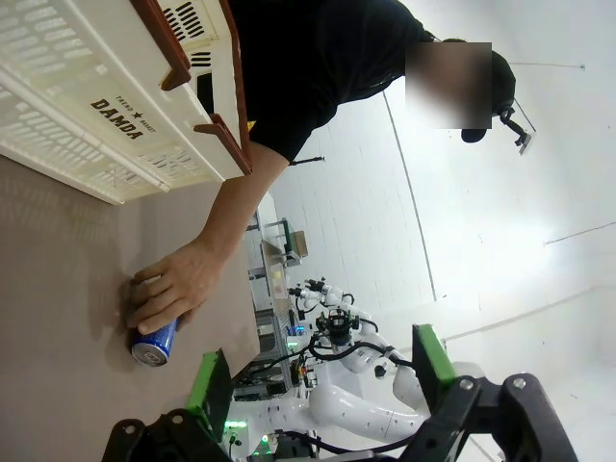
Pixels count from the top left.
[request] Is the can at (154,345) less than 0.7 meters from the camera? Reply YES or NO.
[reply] YES.
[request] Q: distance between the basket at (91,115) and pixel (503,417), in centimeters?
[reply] 31.5 centimeters.
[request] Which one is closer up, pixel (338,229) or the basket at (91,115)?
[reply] The basket at (91,115).
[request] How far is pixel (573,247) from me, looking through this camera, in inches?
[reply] 162.5 inches.
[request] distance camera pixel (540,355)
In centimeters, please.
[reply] 402.9 centimeters.
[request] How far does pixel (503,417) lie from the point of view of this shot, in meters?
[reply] 0.087 meters.
